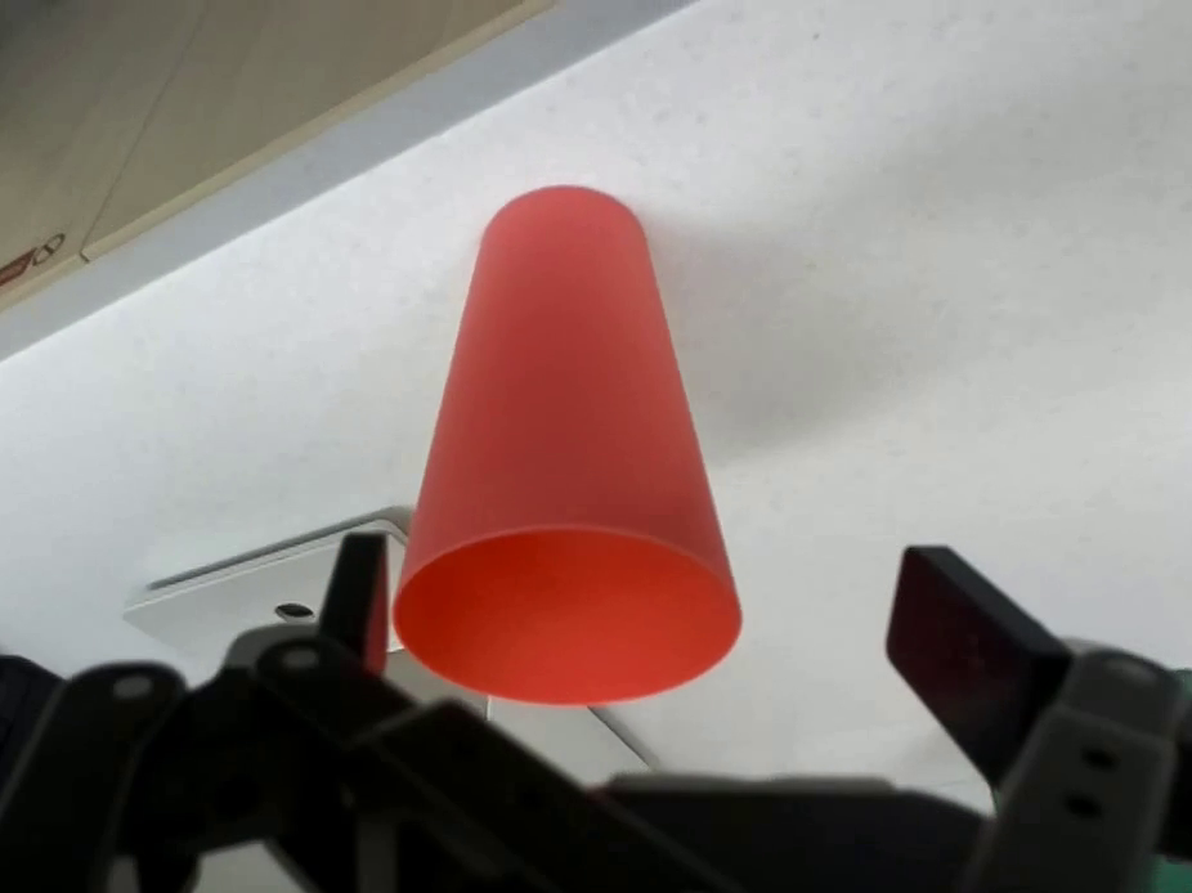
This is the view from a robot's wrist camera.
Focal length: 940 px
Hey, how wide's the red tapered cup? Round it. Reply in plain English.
The width of the red tapered cup is 3 inches.
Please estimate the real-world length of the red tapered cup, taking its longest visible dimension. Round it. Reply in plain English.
The estimated length of the red tapered cup is 6 inches.
